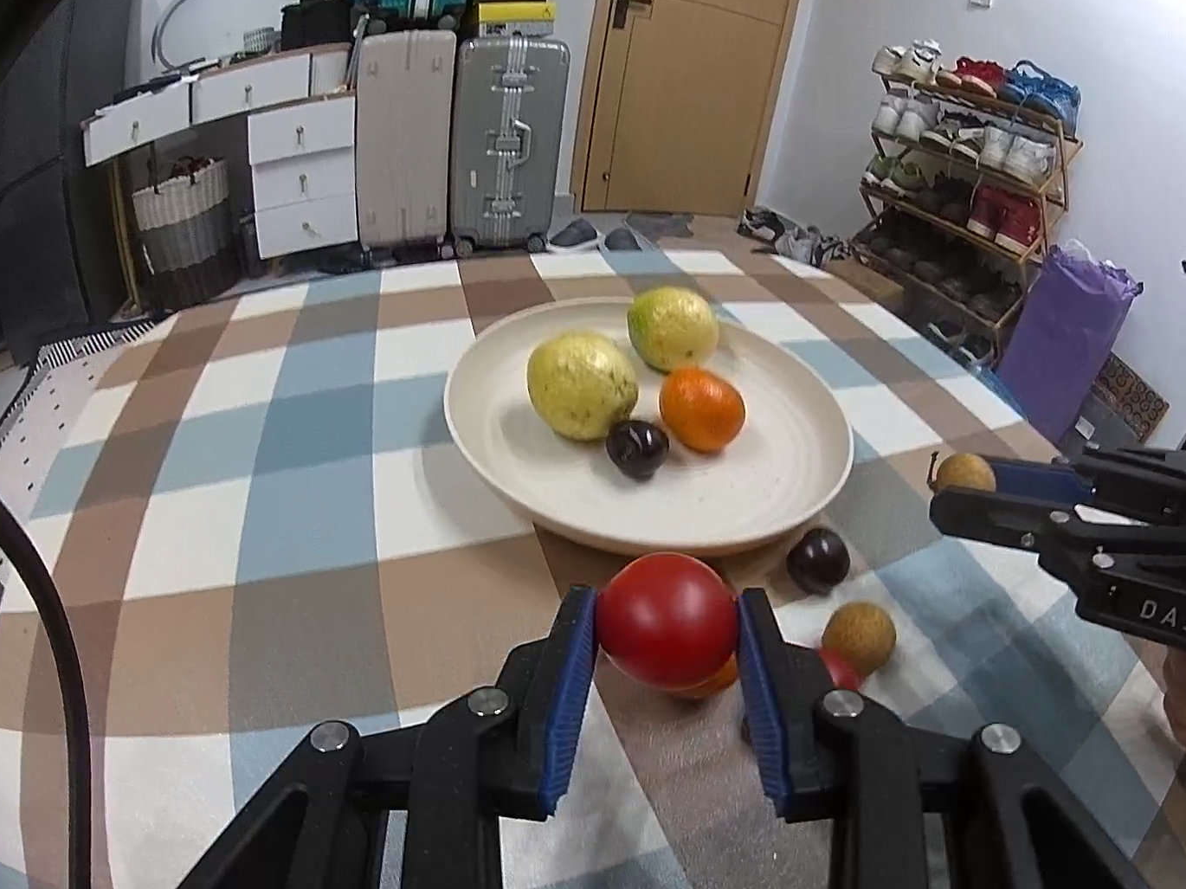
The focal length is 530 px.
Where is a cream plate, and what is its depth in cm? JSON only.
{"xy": [735, 500], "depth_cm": 26.7}
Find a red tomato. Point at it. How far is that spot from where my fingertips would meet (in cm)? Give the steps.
Where the fingertips would meet: at (664, 602), depth ≈ 13.1 cm
Red tomato: at (668, 614), depth ≈ 11.5 cm
Forward = object depth - fingertip depth = 11.5 - 13.1 = -1.6 cm
Right of the fingertips ≈ 0.1 cm
Down from the fingertips ≈ -0.2 cm
Total distance = √(forward² + right² + down²) = √((-1.6)² + 0.1² + (-0.2)²) = 1.6 cm
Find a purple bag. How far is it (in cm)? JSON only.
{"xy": [1077, 305], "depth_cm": 113.3}
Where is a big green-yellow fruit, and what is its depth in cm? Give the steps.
Location: (582, 383)
Edge pixels: (548, 341), (613, 423)
Size in the image = √((613 - 548)² + (423 - 341)²) = 105 px
Physical size ≈ 5.4 cm
Distance from the camera = focal length × physical size / size in the image = 530 × 5.4 / 105 = 27.3 cm
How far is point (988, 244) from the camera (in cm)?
135.7
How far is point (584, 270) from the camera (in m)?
0.477
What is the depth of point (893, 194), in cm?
161.7
